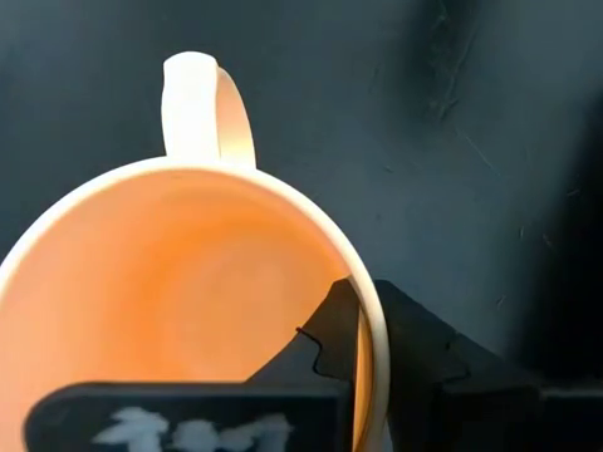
Input: what is distance of the spot at pixel (429, 148) to the camera
In cm, please.
Output: 19.4 cm
Input: Compute the depth of the spot at pixel (352, 377) in camera coordinates. In cm, please.
Output: 6.0 cm
Input: depth from camera for the spot at pixel (421, 153)
In cm, please.
Output: 19.4 cm
Input: The spot at pixel (89, 285) — depth? In cm, please.
Output: 11.4 cm
Input: Distance, the spot at pixel (89, 285) to the spot at pixel (421, 153)? In cm, please.
Output: 14.9 cm
Input: The spot at pixel (417, 231) — depth? In cm, please.
Output: 18.9 cm
